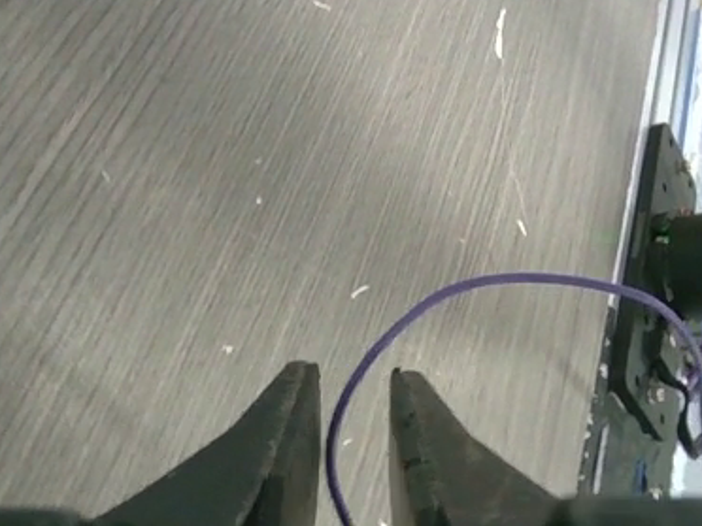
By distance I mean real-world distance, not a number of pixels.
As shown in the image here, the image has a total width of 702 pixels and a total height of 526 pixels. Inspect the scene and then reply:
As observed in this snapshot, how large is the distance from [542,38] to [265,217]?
0.772 feet

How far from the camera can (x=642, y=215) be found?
0.480 metres

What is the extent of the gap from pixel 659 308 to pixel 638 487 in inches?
3.77

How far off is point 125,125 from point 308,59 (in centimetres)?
7.9

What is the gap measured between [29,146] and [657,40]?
50.0 centimetres

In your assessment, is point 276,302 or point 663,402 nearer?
point 276,302

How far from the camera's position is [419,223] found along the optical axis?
0.991 feet

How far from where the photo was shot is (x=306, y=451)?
0.112m

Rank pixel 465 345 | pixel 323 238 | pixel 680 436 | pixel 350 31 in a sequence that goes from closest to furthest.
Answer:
pixel 323 238
pixel 350 31
pixel 465 345
pixel 680 436

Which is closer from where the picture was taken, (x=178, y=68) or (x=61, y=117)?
(x=61, y=117)

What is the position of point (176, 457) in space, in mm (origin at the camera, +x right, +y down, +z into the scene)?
(-43, 48, 203)

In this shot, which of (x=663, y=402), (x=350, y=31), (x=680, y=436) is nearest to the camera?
(x=350, y=31)

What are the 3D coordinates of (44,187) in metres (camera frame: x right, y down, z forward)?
(-0.069, -0.017, 0.184)

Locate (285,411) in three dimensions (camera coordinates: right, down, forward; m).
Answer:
(-0.009, 0.021, 0.115)

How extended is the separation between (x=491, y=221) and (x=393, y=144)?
72mm

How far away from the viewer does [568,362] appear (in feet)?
1.276

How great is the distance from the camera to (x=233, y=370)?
22.1 cm

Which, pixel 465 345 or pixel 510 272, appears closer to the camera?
pixel 465 345

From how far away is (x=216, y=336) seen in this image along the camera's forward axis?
0.217 metres

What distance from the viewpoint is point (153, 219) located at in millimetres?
207

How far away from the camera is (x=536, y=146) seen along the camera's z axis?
0.389 m

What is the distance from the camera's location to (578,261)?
412 millimetres

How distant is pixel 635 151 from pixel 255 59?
0.330 m
